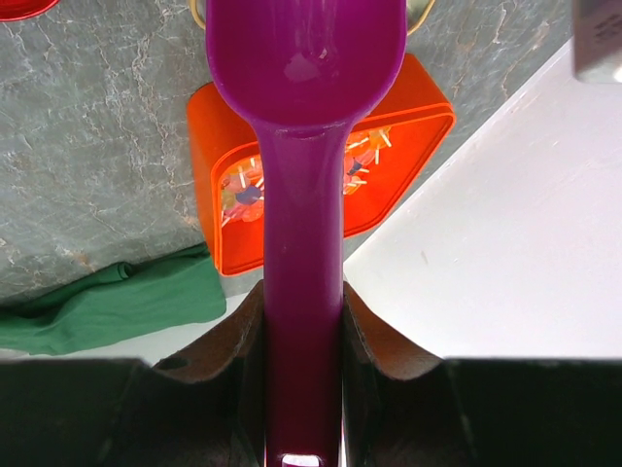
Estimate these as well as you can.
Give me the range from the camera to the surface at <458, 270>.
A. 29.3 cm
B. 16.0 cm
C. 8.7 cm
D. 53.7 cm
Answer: D. 53.7 cm
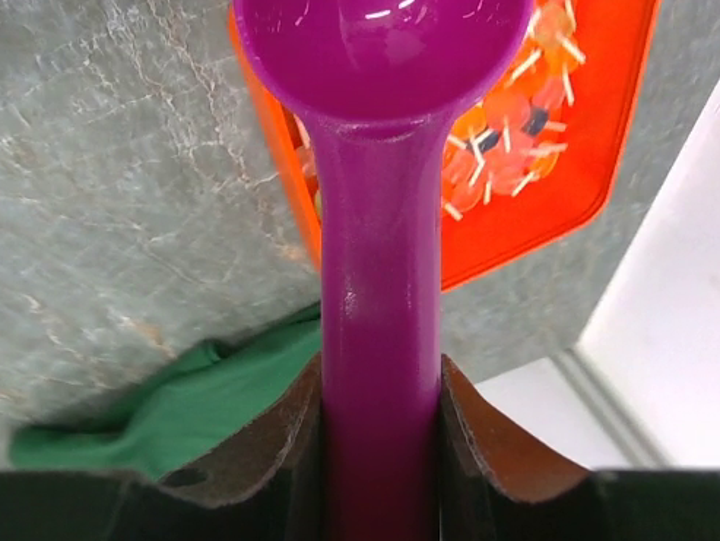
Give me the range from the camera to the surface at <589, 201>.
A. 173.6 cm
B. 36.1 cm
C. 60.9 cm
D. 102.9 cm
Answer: B. 36.1 cm
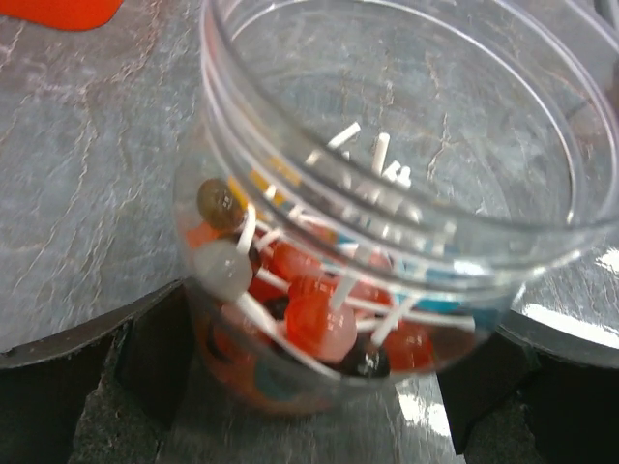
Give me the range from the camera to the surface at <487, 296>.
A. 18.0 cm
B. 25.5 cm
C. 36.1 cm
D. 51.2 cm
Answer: A. 18.0 cm
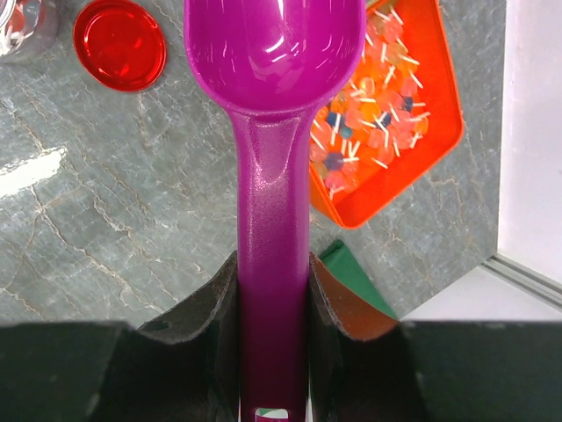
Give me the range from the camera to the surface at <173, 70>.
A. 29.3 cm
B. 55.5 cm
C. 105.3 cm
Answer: A. 29.3 cm
